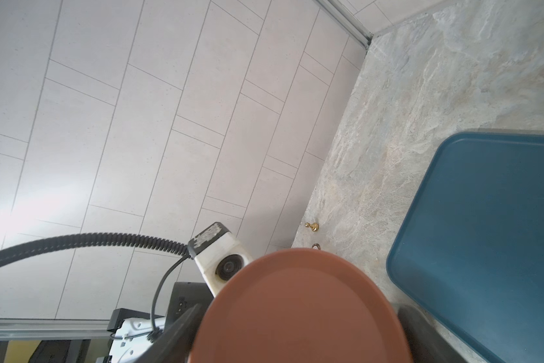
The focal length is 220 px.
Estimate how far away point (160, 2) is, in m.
0.504
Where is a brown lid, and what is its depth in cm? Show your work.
Location: (301, 315)
Edges: (206, 312), (394, 312)
Size in the image = 394 − 206 = 188 px
Physical size ≈ 7.1 cm
Distance from the camera = focal length × physical size / size in the image = 220 × 7.1 / 188 = 8.3 cm
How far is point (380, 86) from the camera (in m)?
0.577
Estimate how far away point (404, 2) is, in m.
0.535
